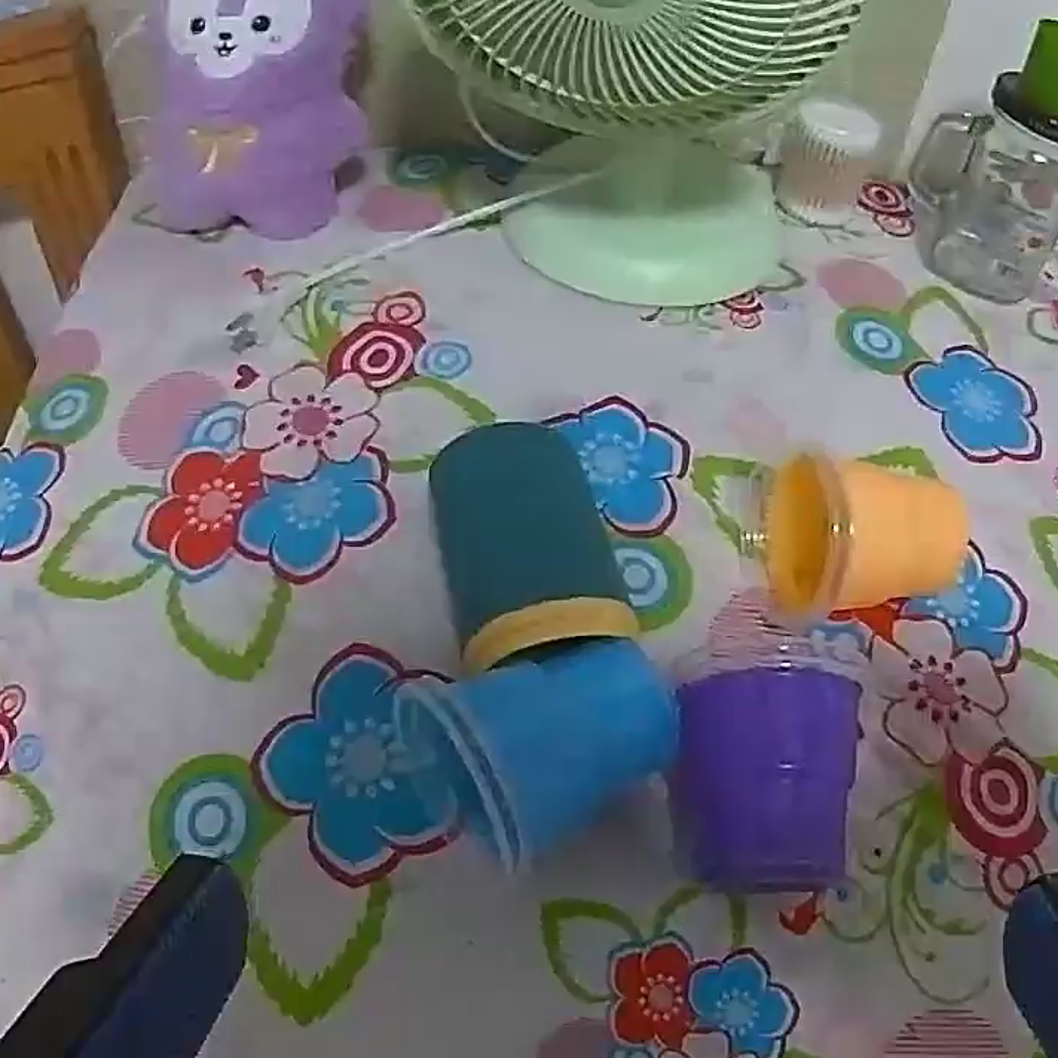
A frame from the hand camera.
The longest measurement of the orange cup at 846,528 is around 9.6 cm.
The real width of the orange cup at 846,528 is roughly 5.9 cm.
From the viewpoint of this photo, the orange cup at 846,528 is 34.1 cm away.
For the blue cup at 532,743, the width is 6.3 cm.
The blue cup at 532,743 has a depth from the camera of 28.3 cm.
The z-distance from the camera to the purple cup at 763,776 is 29.4 cm.
